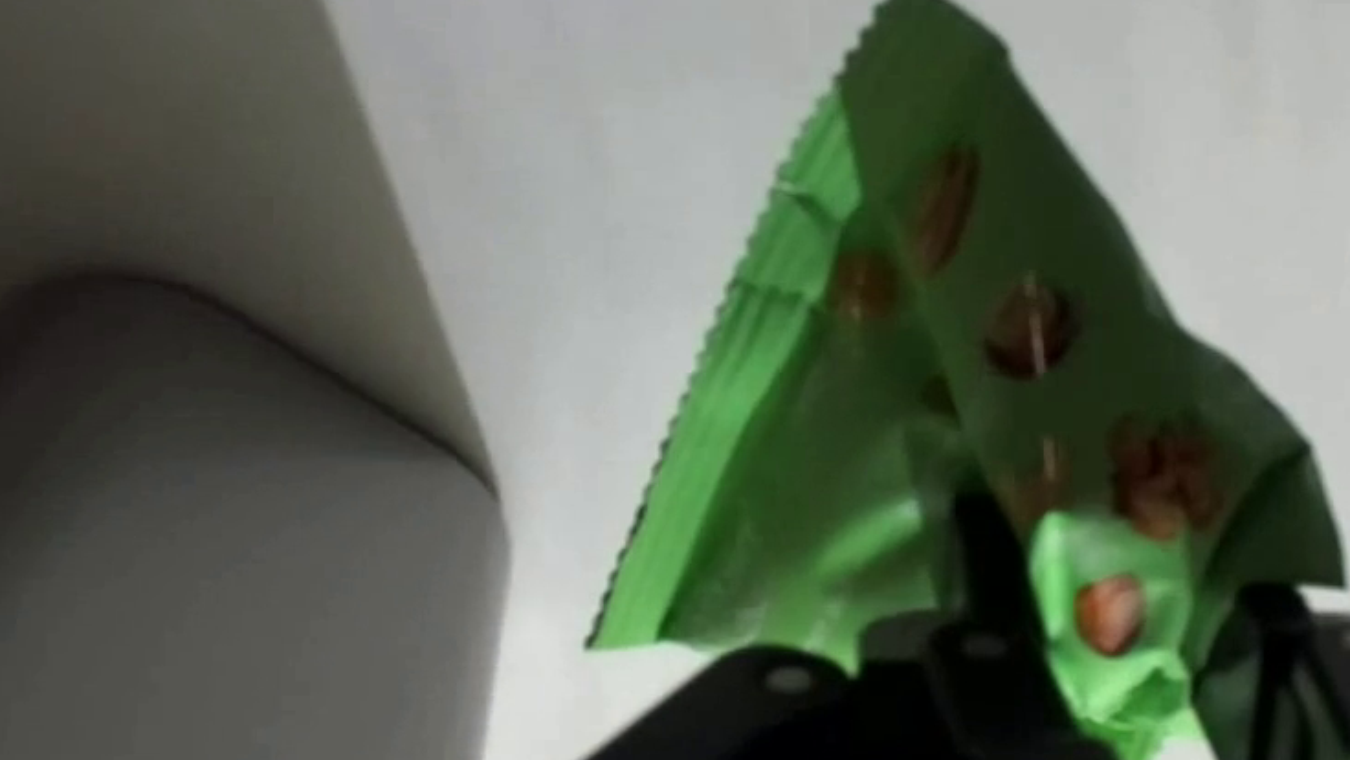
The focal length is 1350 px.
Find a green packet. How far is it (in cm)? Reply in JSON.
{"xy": [949, 351], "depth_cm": 16.2}
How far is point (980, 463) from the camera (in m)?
0.16
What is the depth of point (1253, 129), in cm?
28.7
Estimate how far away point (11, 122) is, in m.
0.26
